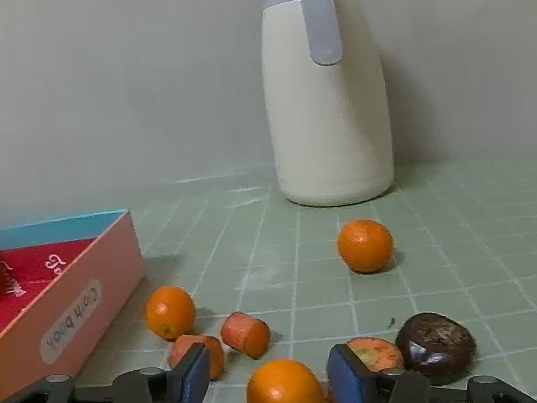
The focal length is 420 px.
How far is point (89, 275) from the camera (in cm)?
25.4
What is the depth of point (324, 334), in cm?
23.4
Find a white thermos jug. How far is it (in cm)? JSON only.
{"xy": [324, 87], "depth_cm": 36.9}
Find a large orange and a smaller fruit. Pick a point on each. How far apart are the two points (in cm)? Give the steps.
Large orange: pixel (284, 390), depth ≈ 16.0 cm
Smaller fruit: pixel (171, 306), depth ≈ 24.2 cm
Offset across the image ≈ 6.6 cm
Depth offset = 24.2 − 16.0 = 8.2 cm
Total distance = √(offset across the image² + depth offset²) = √(6.6² + 8.2²) = 10.5 cm
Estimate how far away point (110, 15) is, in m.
0.504
